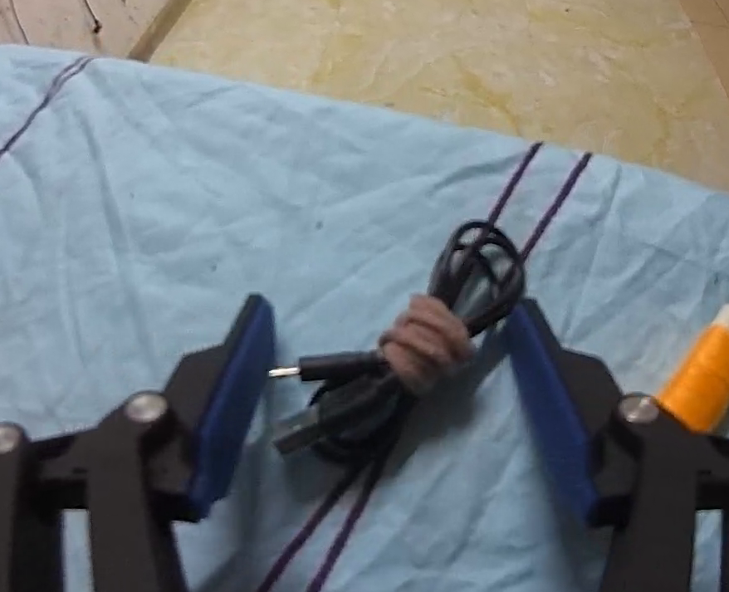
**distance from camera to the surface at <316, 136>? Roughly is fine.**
16 centimeters.

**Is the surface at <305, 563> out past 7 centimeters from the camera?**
Yes.

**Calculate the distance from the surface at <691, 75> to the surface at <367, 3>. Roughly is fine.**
Just about 103 centimeters.

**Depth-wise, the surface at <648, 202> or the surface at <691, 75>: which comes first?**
The surface at <648, 202> is nearer the lens.

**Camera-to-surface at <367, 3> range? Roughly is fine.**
142 centimeters, roughly.

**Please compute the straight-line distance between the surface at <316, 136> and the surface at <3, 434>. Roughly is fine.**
About 13 centimeters apart.

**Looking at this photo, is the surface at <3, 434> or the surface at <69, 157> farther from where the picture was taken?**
I'd go with the surface at <69, 157>.

